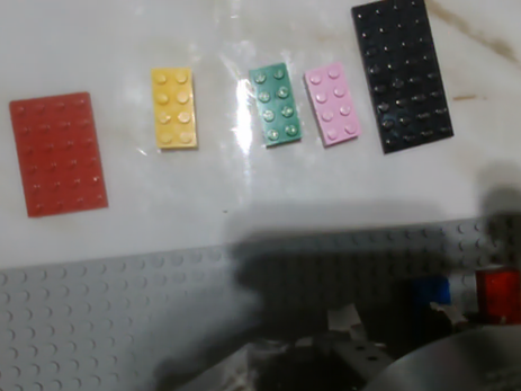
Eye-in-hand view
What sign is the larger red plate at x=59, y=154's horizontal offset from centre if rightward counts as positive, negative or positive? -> negative
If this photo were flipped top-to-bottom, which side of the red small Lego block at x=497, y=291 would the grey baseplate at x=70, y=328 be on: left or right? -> left
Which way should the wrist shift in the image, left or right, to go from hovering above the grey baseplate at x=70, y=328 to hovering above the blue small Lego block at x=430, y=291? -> right
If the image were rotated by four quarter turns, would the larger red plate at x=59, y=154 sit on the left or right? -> left
